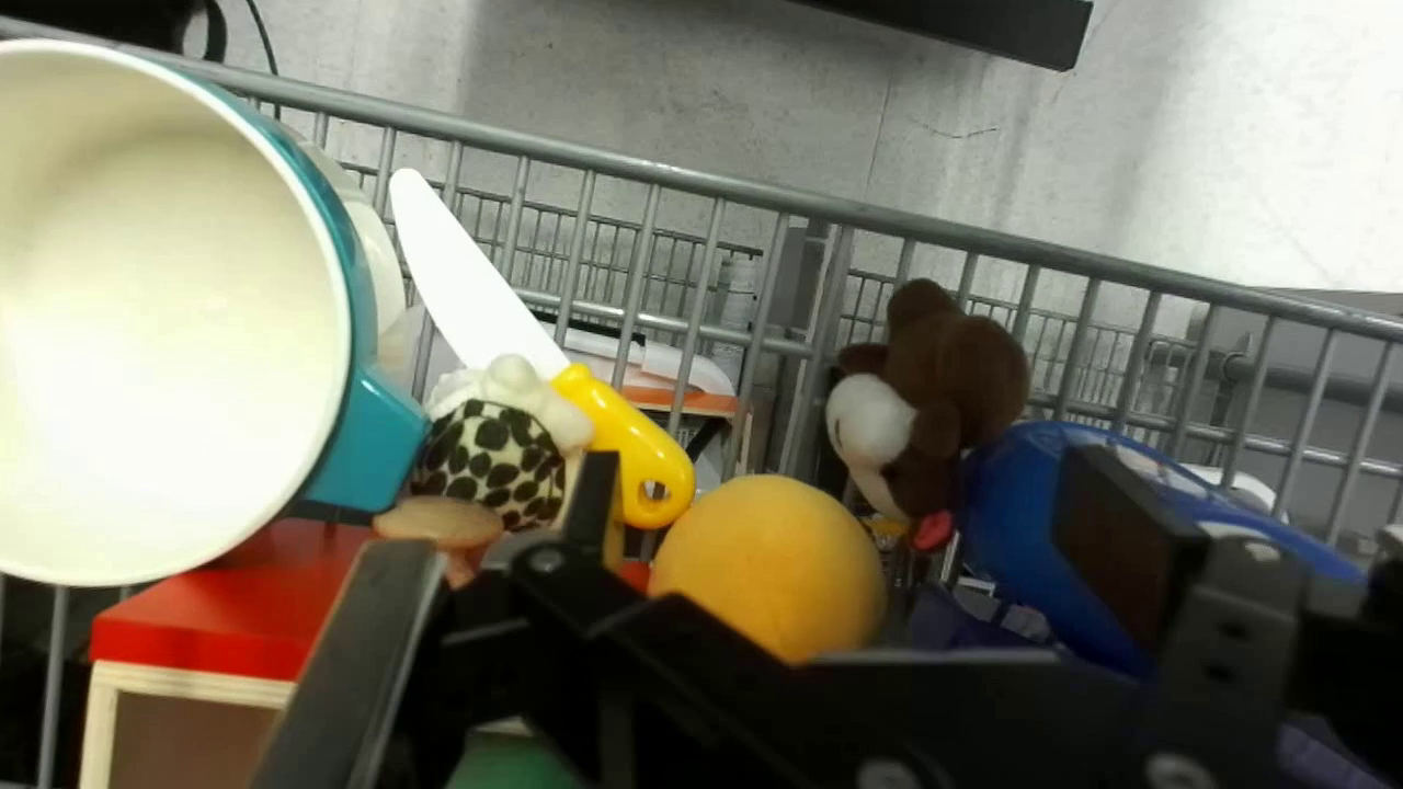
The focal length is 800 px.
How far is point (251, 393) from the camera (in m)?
0.23
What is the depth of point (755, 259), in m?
0.84
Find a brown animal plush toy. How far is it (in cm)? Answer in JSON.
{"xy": [947, 378], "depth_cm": 21.5}
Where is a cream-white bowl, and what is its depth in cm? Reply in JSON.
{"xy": [152, 329], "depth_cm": 22.3}
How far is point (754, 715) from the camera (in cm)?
7.8
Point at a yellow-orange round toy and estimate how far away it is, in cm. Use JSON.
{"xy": [773, 565], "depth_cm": 21.2}
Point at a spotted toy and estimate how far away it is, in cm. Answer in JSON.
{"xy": [489, 456], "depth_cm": 22.4}
